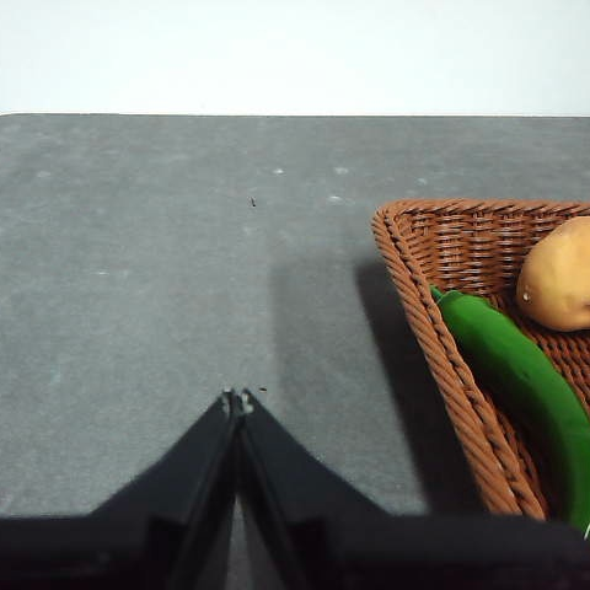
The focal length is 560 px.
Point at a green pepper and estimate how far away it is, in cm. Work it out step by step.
Location: (507, 361)
Edge pixels: (510, 416), (567, 383)
Span in pixels = √((567 − 510)² + (416 − 383)²) = 66 px
Real span ≈ 3.0 cm
Depth = focal length × real span / span in pixels = 560 × 3.0 / 66 = 25.5 cm
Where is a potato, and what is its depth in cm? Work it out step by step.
Location: (569, 275)
Edge pixels: (568, 220), (568, 330)
Span in pixels = 330 − 220 = 110 px
Real span ≈ 6.3 cm
Depth = focal length × real span / span in pixels = 560 × 6.3 / 110 = 32.1 cm
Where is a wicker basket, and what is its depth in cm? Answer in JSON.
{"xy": [464, 245], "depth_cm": 36.4}
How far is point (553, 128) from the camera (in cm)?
69.7
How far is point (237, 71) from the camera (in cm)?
70.8
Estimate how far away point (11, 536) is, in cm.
5.5
